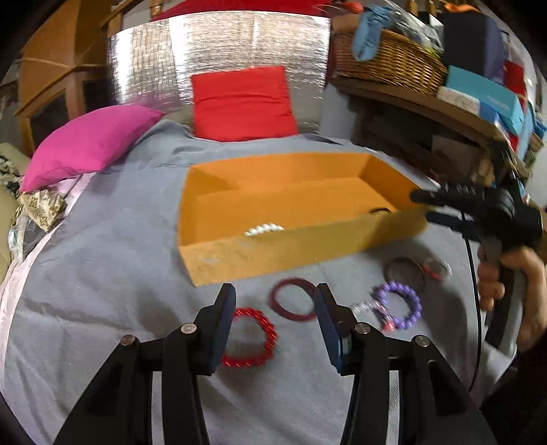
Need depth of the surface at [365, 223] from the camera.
0.224 metres
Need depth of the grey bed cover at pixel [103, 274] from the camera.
0.218 metres
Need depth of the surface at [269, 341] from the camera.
0.175 metres
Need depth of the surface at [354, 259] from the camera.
0.252 metres
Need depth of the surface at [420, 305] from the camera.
0.188 metres
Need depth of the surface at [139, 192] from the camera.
0.370 metres
